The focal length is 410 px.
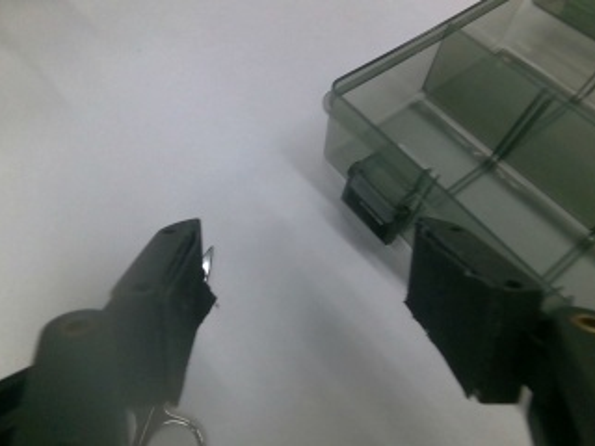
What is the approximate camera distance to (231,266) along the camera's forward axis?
0.157 meters

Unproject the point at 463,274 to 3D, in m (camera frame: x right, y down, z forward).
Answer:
(0.031, 0.010, 0.077)

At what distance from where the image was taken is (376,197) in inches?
5.70

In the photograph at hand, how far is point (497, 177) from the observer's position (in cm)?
18.1

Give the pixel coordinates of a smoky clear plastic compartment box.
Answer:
(528,140)

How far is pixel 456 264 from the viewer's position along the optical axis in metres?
0.079

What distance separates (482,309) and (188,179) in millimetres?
134

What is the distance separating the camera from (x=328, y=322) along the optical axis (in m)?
0.148

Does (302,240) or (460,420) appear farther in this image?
(302,240)

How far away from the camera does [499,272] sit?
0.246 ft

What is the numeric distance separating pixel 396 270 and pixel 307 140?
7.1cm

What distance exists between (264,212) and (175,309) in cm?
9.7

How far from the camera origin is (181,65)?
20.7 centimetres

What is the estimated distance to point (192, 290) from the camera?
0.278 ft

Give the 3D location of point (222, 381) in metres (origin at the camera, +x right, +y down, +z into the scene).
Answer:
(-0.026, 0.055, 0.137)

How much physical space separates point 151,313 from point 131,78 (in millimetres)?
171

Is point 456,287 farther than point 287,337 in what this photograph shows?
No

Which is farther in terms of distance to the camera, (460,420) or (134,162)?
(134,162)
